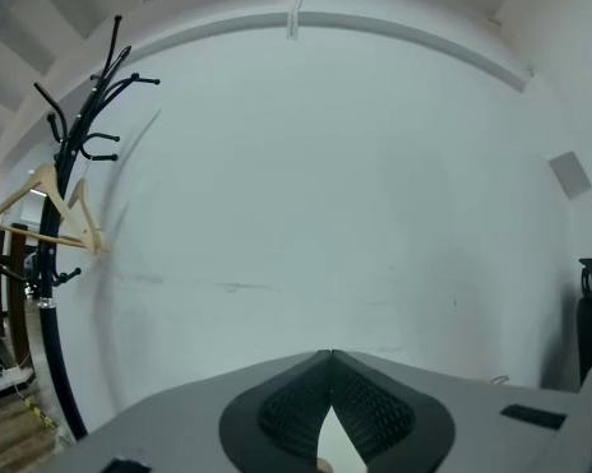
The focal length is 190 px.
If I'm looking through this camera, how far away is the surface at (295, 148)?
Roughly 51.9 centimetres
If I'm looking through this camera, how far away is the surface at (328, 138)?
Roughly 51.8 centimetres
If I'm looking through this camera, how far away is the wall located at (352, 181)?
Roughly 48.6 centimetres
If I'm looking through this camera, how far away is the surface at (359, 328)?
Roughly 41.4 centimetres
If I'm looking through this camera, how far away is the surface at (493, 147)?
Roughly 47.6 centimetres
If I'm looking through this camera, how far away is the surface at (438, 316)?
Roughly 39.7 centimetres
